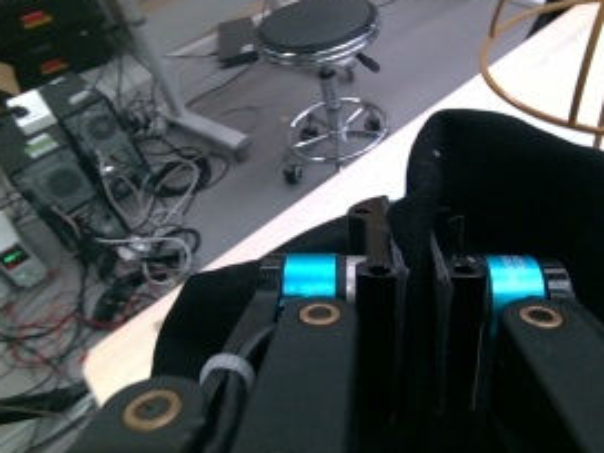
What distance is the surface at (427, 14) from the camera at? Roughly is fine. approx. 7 ft
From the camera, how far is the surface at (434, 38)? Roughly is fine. approx. 6 ft
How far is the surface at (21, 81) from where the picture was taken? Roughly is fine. approx. 8 ft
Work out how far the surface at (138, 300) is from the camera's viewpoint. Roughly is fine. approx. 4 ft
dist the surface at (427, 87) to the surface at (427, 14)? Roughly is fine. approx. 2 ft
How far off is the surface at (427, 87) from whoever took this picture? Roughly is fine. approx. 6 ft
